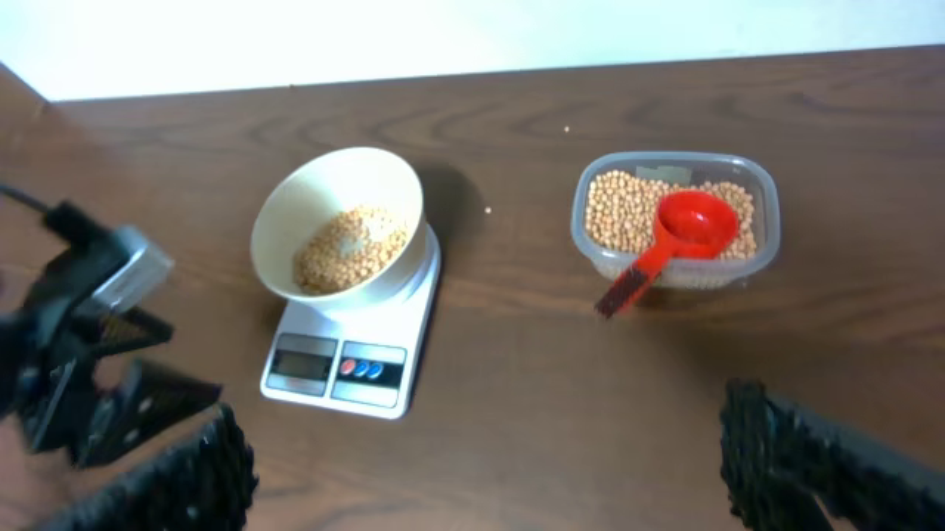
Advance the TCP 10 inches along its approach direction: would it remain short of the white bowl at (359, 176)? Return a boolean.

True

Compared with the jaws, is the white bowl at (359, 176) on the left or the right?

I'd say left.

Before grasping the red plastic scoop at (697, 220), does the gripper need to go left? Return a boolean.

False

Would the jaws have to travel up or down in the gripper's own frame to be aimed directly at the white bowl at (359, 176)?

In the gripper frame, pointing straight at the white bowl at (359, 176) requires the gripper to move down.

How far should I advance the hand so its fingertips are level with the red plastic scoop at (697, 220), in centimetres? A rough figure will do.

Around 31 centimetres forward.

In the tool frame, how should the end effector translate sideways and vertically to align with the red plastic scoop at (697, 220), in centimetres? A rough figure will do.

The gripper should go 19 centimetres right and 6 centimetres down.

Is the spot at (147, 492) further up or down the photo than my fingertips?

The spot at (147, 492) is further down in the photo.

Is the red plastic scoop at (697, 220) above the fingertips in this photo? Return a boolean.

True.

